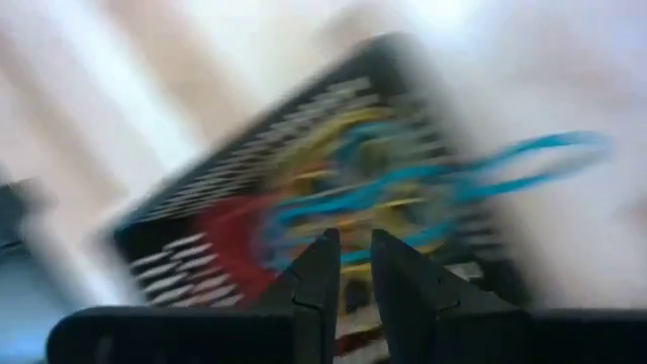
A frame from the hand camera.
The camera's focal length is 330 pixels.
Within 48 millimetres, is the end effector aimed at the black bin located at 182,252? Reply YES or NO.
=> NO
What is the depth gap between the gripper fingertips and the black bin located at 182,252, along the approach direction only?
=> 2.4 inches forward.
